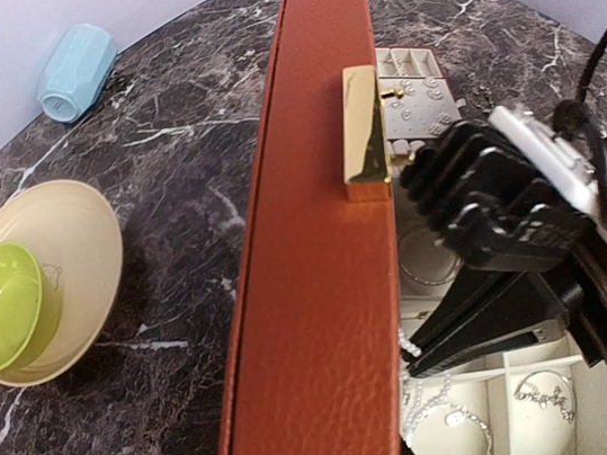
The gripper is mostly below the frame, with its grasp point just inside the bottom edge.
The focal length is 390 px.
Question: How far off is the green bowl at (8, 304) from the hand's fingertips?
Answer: 12.8in.

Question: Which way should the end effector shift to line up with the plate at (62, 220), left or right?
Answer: Left.

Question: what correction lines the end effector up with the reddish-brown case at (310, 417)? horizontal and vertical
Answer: 0.0in to the left, 1.4in up.

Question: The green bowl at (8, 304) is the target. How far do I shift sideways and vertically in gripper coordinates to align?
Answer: 10.6in to the left, 3.4in down.

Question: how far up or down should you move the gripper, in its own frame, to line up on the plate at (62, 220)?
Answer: 1.4in down.

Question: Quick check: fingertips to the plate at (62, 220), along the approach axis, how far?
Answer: 9.3in.

